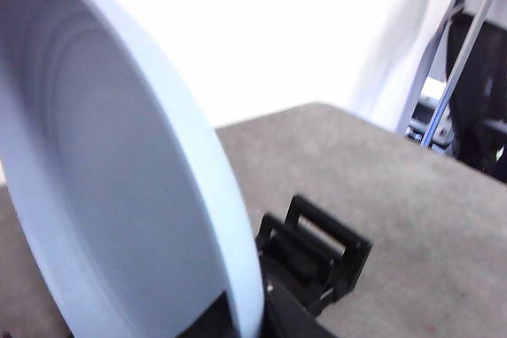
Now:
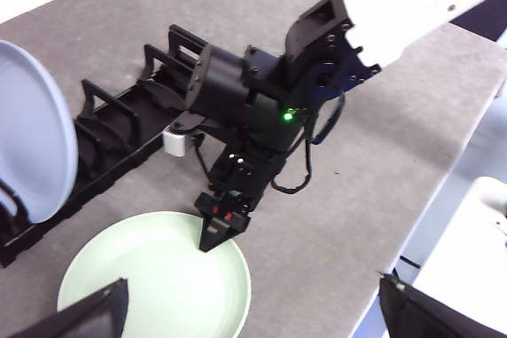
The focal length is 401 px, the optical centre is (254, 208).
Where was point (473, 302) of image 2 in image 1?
out of view
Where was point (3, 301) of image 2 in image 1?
out of view
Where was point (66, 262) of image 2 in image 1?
out of view
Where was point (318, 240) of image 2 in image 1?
out of view
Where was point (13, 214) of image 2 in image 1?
out of view
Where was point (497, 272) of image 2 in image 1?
out of view
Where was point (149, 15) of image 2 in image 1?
[257, 174]
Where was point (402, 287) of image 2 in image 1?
on the gripper
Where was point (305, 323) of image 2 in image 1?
out of view
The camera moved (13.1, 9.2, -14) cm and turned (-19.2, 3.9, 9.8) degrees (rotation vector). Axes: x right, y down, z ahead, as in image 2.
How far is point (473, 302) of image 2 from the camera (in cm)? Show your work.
In image 1: out of view, so can't triangulate
Depth by eye ~ 47.9 cm
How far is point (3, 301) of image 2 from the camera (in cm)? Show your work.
In image 1: out of view, so can't triangulate
Depth by eye ~ 44.0 cm
